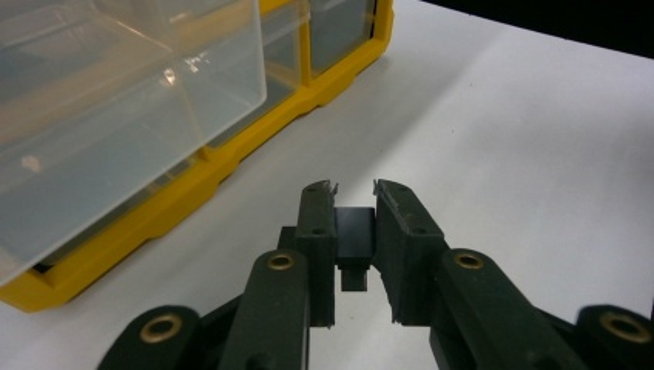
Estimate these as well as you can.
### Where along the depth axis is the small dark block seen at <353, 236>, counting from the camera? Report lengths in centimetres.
9.0 cm

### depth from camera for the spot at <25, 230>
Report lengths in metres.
0.090 m

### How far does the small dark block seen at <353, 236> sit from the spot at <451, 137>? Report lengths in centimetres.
25.3 cm

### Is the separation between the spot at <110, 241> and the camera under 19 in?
yes

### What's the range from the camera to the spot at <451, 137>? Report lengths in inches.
12.3 in

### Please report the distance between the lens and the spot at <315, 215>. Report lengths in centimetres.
8.0 cm

